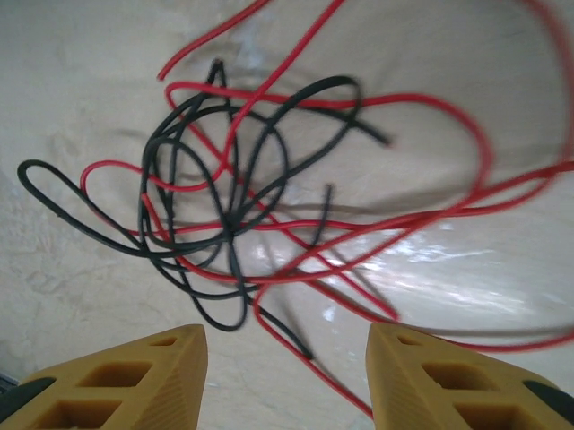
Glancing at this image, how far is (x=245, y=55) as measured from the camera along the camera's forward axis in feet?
0.526

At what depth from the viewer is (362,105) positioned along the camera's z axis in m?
0.145

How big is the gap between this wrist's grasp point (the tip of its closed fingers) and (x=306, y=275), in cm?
8.3

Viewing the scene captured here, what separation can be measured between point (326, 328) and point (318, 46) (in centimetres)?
13.8

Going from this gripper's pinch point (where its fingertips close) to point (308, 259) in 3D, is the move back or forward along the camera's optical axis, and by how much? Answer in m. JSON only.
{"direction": "forward", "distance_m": 0.085}

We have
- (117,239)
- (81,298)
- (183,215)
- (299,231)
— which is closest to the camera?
(299,231)

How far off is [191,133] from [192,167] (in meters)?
0.018

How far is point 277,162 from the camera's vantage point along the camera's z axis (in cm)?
17.0

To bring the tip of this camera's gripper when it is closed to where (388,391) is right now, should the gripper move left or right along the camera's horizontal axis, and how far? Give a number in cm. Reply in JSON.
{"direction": "right", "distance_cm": 2.2}

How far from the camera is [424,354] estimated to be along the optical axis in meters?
0.074

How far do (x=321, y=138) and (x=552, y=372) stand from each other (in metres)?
0.140

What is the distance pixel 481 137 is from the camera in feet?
0.432

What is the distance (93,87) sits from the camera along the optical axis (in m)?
0.202

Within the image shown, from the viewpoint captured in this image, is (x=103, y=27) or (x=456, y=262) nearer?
(x=456, y=262)

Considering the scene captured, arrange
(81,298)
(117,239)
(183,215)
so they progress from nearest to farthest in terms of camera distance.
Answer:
(183,215) < (117,239) < (81,298)

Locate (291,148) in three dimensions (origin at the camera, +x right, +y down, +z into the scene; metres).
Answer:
(0.003, -0.030, 0.165)

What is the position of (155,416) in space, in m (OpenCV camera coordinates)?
(-0.023, 0.036, 0.062)

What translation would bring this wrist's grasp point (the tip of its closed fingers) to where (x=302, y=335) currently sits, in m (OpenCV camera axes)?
(0.009, 0.034, 0.102)

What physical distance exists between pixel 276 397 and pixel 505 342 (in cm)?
13.4

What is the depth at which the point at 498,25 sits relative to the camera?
0.396 feet

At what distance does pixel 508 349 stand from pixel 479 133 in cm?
9.4

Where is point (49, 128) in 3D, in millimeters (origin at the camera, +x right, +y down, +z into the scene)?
(-153, -55, 227)

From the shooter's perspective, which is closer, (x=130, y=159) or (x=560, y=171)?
(x=560, y=171)

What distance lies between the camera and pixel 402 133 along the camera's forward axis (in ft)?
0.471

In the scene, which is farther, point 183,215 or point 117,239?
point 117,239

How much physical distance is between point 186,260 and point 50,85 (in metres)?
0.137

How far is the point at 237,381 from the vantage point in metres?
0.229
